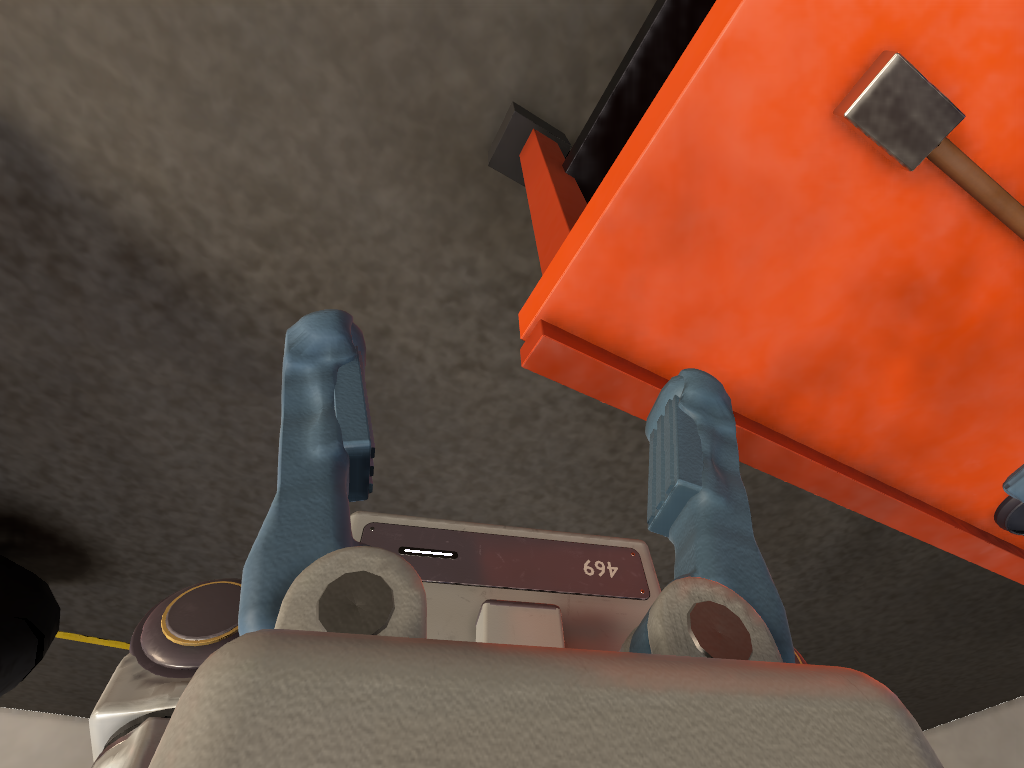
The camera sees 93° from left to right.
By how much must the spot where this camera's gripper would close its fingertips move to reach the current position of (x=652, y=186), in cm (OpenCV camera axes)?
(11.0, -15.4, 26.1)

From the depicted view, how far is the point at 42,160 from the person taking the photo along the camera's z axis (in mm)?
1127

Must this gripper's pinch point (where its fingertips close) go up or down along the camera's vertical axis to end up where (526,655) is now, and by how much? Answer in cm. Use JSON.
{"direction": "down", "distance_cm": 2.9}

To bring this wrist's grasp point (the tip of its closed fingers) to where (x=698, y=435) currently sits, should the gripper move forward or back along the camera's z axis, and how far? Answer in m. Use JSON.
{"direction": "back", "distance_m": 0.017}

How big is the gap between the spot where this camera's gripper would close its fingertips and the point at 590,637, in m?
0.355

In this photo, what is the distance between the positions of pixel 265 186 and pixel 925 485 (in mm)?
1401

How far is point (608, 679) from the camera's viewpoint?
4.6 cm

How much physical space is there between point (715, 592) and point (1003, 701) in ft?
17.668

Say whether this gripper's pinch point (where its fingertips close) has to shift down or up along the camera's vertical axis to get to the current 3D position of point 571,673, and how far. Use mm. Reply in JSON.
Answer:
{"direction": "down", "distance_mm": 30}

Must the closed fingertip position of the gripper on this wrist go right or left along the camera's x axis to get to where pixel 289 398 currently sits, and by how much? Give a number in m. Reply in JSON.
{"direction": "left", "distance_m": 0.042}

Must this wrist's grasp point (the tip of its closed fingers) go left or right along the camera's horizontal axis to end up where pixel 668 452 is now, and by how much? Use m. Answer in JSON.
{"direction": "right", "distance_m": 0.032}

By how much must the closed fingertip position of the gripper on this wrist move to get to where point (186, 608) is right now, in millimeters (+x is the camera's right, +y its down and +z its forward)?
(-232, 162, 221)

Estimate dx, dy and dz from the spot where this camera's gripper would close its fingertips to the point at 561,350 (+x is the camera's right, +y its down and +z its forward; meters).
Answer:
(0.044, -0.028, 0.318)

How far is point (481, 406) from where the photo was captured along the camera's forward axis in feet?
5.343

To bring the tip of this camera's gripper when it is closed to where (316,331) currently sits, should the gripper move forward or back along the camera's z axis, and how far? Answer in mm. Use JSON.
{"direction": "back", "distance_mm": 23}

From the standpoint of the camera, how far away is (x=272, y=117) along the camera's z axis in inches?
42.89

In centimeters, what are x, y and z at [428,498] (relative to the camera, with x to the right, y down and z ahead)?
(-32.9, 45.1, 190.9)

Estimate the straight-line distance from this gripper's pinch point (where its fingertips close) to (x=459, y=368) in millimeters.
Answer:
1417

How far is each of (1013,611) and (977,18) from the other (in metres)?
3.679

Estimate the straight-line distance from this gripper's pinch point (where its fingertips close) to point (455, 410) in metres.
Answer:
1.527
